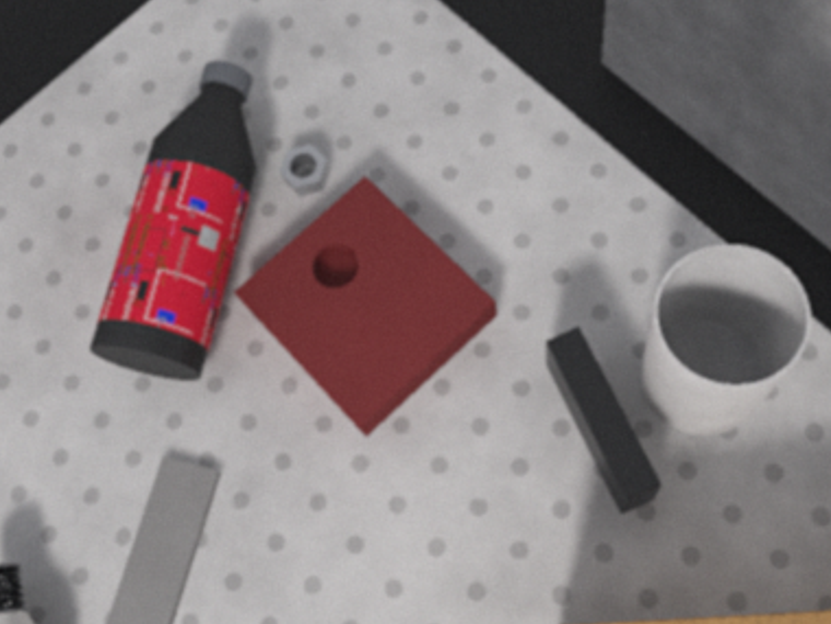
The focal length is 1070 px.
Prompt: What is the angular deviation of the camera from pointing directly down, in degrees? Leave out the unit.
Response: 20

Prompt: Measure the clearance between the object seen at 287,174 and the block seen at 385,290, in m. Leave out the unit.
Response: 0.023

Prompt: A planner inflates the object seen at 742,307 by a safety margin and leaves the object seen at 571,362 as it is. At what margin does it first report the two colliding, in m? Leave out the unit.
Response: 0.021

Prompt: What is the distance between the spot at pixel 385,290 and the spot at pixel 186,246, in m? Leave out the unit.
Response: 0.111

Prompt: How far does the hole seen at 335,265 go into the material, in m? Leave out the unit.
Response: 0.012

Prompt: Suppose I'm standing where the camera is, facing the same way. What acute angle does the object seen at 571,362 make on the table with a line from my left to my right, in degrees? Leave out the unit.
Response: 67

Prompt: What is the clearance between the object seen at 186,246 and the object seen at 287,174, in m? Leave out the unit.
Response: 0.014

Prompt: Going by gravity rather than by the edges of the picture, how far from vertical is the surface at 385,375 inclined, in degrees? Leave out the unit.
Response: 90

